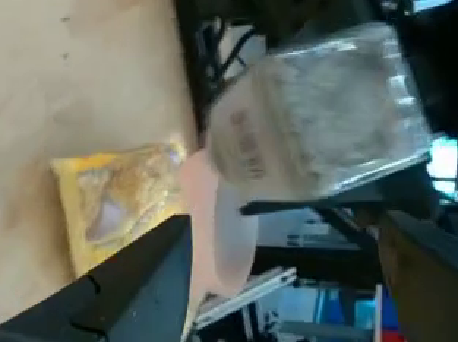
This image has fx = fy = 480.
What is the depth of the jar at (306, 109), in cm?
15.8
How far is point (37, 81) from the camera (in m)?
0.317
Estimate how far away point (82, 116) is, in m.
0.365
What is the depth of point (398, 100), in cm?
15.4
